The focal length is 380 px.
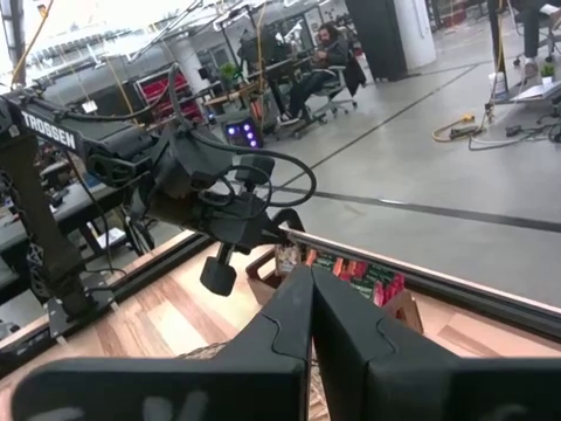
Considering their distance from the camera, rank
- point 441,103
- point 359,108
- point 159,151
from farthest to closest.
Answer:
1. point 359,108
2. point 441,103
3. point 159,151

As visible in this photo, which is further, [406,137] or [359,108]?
[359,108]

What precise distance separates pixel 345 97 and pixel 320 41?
85.0cm

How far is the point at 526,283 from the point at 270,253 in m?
1.400

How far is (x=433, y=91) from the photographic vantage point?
4575 mm

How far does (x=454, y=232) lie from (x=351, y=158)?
5.609ft

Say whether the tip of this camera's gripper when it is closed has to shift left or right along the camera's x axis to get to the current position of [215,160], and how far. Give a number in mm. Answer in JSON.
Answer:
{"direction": "left", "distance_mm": 77}

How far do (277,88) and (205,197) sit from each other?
4.642 metres

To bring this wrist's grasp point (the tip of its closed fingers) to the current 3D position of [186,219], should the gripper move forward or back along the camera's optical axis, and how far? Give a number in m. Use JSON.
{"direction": "forward", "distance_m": 0.340}

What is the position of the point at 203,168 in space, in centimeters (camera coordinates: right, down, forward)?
(-7.8, -4.2, 38.7)

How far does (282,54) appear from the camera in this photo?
4.922 metres

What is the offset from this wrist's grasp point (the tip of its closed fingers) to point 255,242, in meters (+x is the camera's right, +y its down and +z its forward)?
(-0.040, 0.021, 0.358)

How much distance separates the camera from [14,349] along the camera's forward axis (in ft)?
2.262

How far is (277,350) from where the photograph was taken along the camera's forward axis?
0.061 m

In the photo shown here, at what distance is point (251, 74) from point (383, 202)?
3.126 meters

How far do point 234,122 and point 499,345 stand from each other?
4746 mm

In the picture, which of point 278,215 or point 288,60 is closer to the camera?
point 278,215

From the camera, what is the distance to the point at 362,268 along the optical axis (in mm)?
444

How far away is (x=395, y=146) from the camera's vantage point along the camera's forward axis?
135.70 inches

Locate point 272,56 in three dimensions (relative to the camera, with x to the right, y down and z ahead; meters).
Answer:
(-0.100, -1.989, 4.909)

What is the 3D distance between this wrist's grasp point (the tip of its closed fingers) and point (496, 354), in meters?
0.342

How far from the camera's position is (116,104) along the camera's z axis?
457.9 cm

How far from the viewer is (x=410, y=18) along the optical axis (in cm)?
521.1

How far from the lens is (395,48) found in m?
5.241

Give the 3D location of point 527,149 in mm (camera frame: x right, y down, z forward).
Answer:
(1633, -405, 2519)

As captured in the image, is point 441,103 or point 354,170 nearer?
point 354,170

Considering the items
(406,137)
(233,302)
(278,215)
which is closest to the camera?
(233,302)
